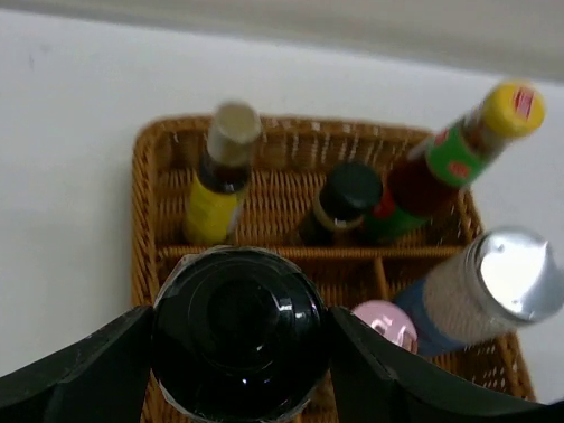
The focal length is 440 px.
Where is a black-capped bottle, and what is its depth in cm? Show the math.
Pixel: (237, 335)
Opposite edges: (152, 340), (323, 340)
Apparent size = 323 - 152 = 171 px
Real size ~ 5.2 cm
Depth = focal length * real size / apparent size = 440 * 5.2 / 171 = 13.4 cm
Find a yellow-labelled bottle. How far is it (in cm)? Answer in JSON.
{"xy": [217, 172], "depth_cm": 27.3}
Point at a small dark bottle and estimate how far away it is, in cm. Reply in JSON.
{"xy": [342, 200], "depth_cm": 30.0}
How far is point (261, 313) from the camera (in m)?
0.127
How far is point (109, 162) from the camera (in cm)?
40.1
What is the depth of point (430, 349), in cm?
32.0
